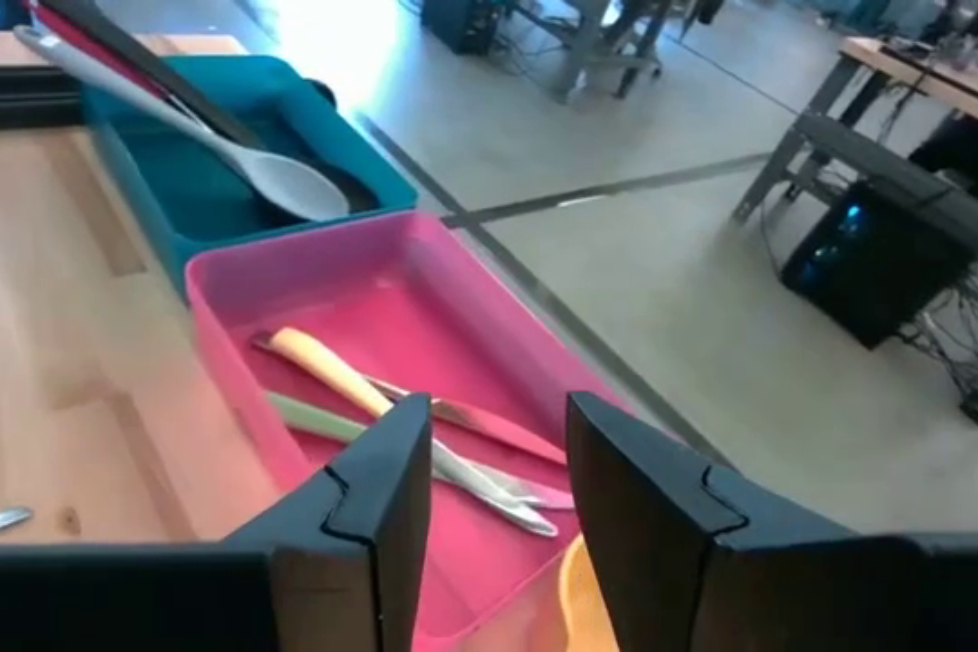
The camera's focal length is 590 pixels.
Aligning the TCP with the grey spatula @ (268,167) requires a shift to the left.
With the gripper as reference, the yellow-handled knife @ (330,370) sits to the left.
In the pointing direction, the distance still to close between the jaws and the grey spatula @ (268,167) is 38.0 centimetres.
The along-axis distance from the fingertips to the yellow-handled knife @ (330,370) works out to 24.7 centimetres.
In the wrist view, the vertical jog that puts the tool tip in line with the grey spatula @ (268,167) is 0.7 centimetres up.
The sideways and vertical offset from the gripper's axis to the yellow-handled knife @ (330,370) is 9.0 centimetres left and 10.6 centimetres down.
